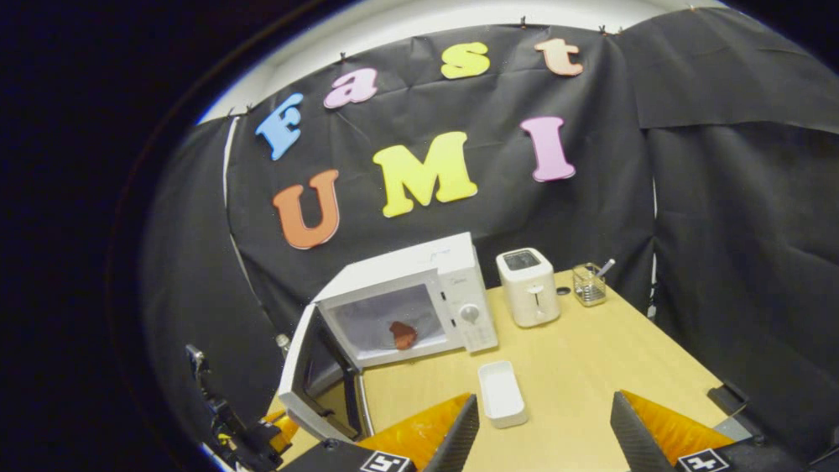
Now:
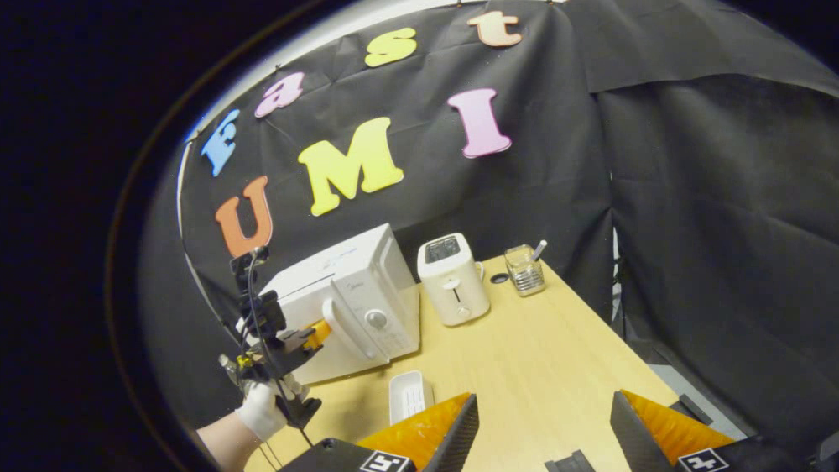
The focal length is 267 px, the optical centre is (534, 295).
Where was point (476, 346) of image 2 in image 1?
[552, 344]
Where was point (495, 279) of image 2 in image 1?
[559, 291]
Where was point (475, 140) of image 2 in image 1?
[544, 165]
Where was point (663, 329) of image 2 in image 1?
[693, 346]
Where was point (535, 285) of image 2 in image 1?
[597, 298]
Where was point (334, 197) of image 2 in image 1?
[408, 202]
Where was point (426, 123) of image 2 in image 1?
[500, 144]
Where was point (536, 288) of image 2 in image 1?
[598, 300]
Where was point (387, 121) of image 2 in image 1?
[463, 136]
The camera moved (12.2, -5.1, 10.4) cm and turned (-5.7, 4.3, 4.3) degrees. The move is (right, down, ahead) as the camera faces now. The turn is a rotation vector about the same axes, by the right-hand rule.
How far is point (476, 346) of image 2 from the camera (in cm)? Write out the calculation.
Same point in image 1: (552, 344)
Lens distortion: too large to triangulate
Depth ≈ 53.6 cm
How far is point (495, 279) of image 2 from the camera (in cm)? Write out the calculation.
Same point in image 1: (559, 291)
Lens distortion: small
Without the rotation = (559, 291) rotated by (5.7, -4.3, -4.3) degrees = (538, 263)
Shift in x = 538 - 495 = 43 px
Pixels from centre = 538 - 534 = 4 px
Depth = (focal length * move right - pixels from centre * move ahead) / shift = (267 * 12.2 - 4 * 10.4) / 43 = (3257.4 - 41.6) / 43 = 3215.8 / 43 = 74.8 cm
